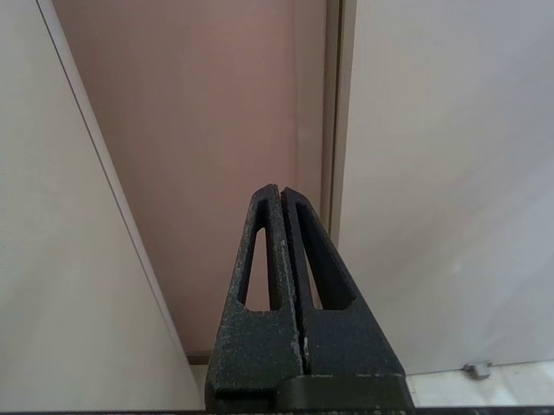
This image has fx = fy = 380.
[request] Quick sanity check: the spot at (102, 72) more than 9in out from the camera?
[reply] Yes
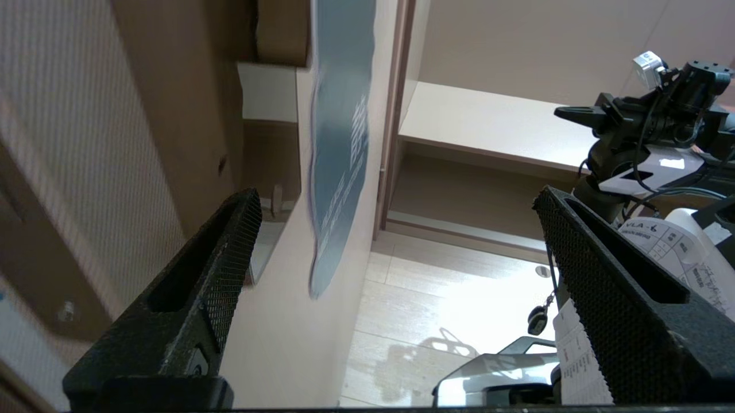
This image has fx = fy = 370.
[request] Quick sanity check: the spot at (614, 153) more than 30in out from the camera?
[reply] No
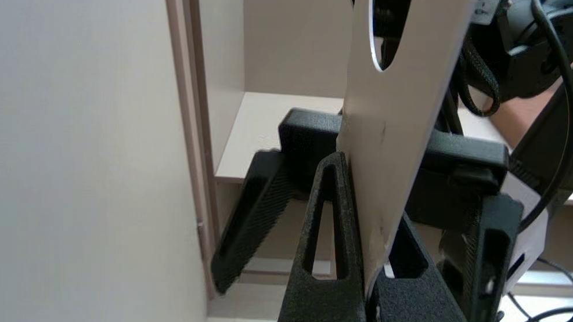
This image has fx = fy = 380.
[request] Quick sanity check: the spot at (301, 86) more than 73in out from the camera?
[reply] No
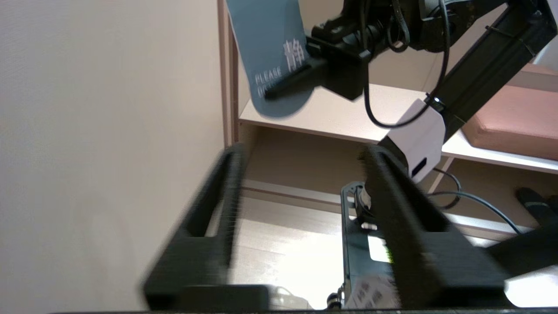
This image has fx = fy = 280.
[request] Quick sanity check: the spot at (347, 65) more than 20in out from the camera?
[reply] No
